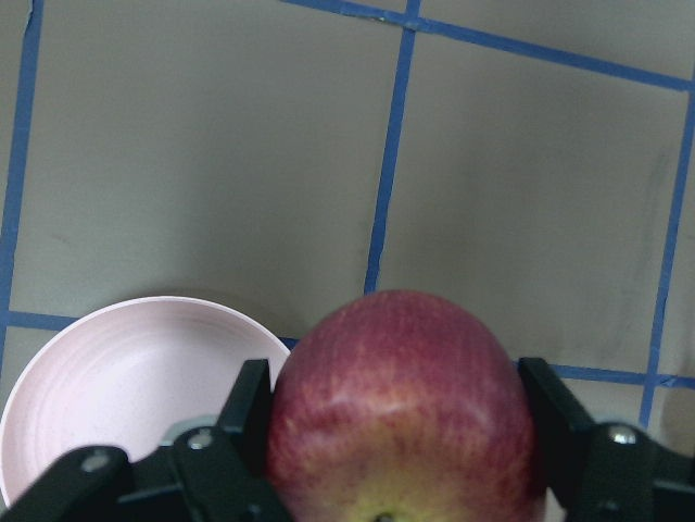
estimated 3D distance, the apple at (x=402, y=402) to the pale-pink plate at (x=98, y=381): 289 millimetres
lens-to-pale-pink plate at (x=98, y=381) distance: 336 millimetres
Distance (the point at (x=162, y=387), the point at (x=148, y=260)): 87 millimetres
